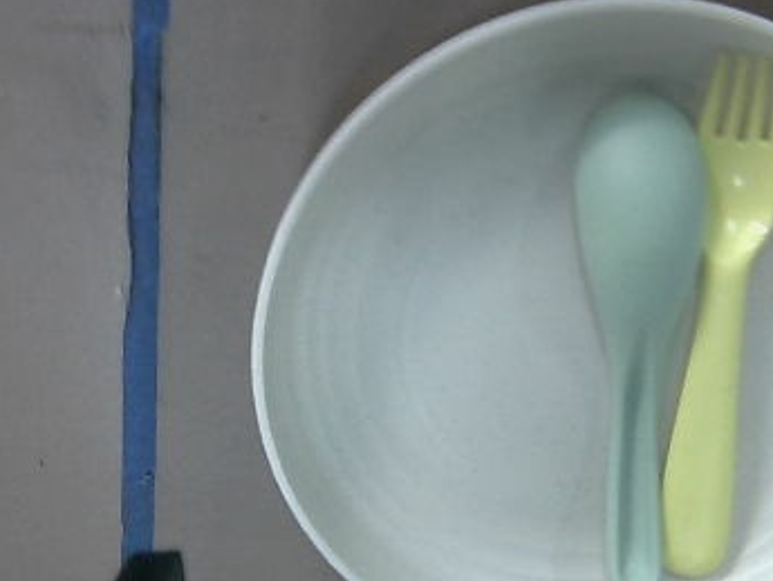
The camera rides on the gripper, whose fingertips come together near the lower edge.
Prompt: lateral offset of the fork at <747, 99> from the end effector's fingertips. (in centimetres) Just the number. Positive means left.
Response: -7.1

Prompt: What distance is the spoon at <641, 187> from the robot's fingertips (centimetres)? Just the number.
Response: 14.8

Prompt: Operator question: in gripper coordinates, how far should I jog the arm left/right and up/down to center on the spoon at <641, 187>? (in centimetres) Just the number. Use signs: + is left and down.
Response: [-4.4, -4.5]

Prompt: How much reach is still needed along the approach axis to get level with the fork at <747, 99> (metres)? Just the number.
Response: 0.136

